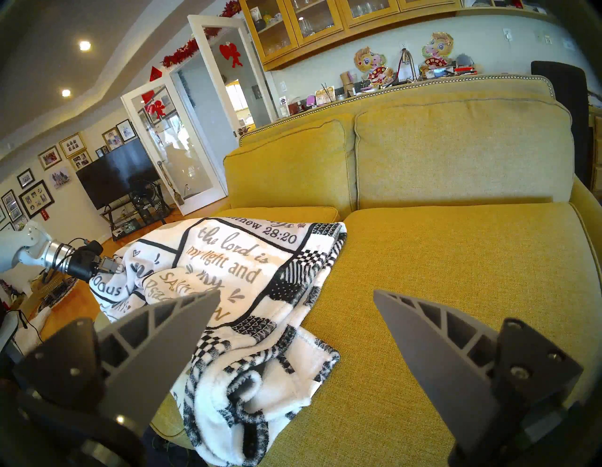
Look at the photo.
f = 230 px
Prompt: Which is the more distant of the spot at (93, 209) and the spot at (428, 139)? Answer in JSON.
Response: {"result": "spot at (93, 209)"}

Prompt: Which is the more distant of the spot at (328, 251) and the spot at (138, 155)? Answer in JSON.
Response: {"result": "spot at (138, 155)"}

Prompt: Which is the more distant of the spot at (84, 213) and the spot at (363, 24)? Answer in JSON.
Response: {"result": "spot at (84, 213)"}

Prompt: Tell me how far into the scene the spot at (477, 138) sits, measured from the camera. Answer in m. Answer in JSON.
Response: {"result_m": 0.51}

